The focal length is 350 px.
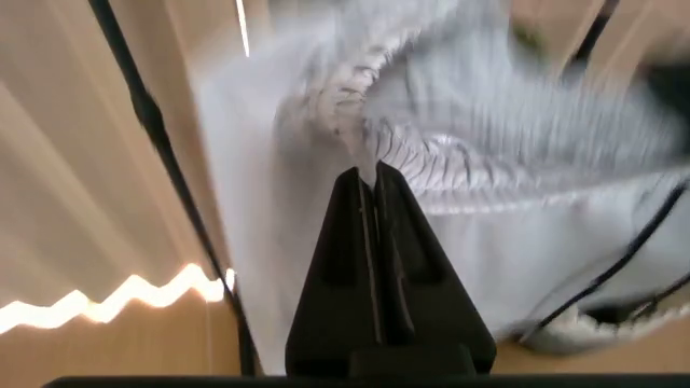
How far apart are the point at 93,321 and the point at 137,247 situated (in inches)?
15.56

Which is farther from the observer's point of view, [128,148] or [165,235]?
[165,235]

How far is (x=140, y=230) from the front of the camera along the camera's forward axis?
97.0 centimetres

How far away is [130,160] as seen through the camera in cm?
79.2

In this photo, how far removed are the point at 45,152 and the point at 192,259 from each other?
0.552m

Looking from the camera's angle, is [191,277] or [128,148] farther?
[191,277]

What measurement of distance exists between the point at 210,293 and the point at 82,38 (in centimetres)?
90.2

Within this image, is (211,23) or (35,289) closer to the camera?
(211,23)

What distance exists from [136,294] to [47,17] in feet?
3.113

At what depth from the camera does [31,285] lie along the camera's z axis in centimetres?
99.8

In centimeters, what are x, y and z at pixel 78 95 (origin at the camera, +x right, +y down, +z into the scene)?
(-48.7, -18.2, 64.7)

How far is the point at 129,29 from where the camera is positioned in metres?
0.577

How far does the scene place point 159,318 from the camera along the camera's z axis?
118.5 centimetres

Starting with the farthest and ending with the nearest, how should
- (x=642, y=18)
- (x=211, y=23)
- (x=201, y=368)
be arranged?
(x=201, y=368), (x=642, y=18), (x=211, y=23)

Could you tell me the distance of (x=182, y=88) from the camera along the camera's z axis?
70.8 centimetres

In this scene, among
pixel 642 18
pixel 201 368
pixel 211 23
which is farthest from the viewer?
pixel 201 368

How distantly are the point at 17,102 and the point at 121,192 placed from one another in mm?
280

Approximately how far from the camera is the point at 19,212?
804mm

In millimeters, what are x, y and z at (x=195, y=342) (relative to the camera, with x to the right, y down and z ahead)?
(-473, 487, 1140)

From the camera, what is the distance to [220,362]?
1.102 m

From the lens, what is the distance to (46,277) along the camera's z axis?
3.264ft

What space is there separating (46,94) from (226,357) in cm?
86.8

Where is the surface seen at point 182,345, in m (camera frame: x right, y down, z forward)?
(-0.514, 0.496, 1.135)
